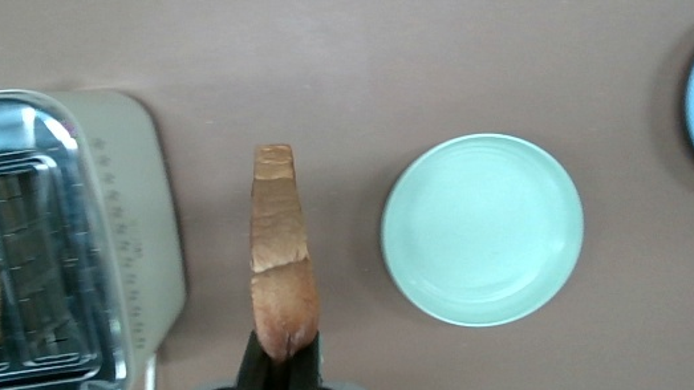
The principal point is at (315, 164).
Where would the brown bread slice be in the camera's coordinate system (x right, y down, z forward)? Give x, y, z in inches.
[-0.4, 1.0, 6.4]
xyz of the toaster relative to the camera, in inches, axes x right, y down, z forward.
[-5.8, 1.9, 16.2]
